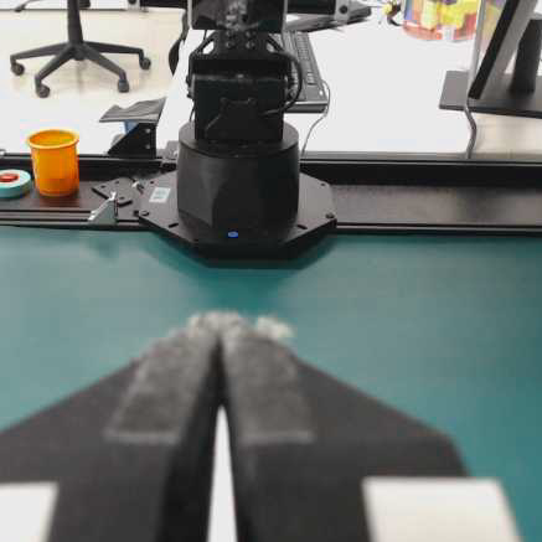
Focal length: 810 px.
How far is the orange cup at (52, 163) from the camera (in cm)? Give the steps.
Real size ~ 4.8 cm
Endpoints: (32, 163), (77, 163)
Size in pixels = 77 - 32 = 45 px
Depth = focal length * real size / size in pixels = 810 * 4.8 / 45 = 86.4 cm
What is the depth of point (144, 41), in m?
4.068
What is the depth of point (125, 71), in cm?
374.7
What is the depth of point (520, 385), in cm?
61.6
